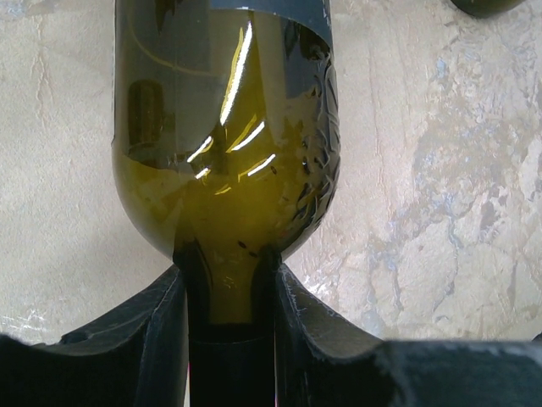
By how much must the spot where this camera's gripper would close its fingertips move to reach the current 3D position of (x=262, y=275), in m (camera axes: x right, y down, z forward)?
(0.012, -0.004, -0.040)

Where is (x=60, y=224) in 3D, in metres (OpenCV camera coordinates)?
(-0.112, 0.011, 0.188)

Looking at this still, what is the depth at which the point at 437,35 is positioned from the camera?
0.916ft

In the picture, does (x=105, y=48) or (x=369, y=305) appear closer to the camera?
(x=105, y=48)

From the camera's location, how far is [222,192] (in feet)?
0.31

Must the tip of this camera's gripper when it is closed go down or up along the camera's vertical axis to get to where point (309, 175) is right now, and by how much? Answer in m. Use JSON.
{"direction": "up", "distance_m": 0.033}

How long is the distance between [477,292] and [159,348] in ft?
0.83

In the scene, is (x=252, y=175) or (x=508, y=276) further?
(x=508, y=276)

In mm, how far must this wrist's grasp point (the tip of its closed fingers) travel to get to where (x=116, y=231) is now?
86

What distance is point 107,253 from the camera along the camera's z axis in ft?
0.63

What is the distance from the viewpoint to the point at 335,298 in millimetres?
232

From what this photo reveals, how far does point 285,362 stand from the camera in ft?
0.29

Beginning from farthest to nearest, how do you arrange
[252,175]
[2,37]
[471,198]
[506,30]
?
[506,30] → [471,198] → [2,37] → [252,175]

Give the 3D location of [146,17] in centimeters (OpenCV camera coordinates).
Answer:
(-3.4, -5.0, 9.6)

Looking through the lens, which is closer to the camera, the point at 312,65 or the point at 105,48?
the point at 312,65

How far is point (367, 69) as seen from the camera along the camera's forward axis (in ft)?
0.84

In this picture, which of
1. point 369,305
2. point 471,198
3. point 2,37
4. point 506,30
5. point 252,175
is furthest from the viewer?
point 506,30

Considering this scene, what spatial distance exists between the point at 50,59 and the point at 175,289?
0.547 feet

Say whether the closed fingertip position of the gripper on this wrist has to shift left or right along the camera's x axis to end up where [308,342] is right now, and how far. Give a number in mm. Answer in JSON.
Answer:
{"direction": "right", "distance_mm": 22}

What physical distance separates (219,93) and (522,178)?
287 millimetres

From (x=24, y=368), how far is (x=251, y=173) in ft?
0.22

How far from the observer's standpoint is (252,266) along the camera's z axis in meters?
0.10

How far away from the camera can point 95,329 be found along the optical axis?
76mm

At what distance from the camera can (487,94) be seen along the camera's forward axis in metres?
0.29

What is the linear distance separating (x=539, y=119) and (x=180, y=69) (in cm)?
32.0

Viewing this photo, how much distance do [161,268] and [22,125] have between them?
10.6 centimetres

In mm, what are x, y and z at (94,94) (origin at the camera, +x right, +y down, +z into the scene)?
(-99, -61, 199)
